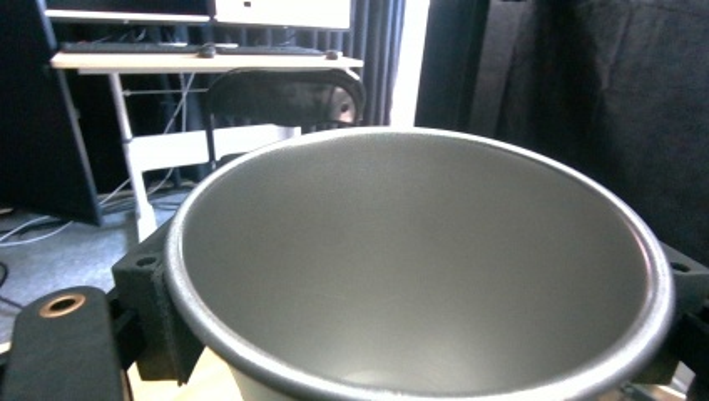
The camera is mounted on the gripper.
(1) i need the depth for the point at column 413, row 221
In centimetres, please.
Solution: 13cm
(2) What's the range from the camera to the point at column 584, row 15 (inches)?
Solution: 42in
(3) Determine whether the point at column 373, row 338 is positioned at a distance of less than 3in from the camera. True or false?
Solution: false
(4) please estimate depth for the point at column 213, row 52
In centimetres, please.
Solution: 121cm
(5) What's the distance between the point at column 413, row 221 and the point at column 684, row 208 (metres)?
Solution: 1.15m
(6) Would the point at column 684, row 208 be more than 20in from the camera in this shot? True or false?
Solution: true
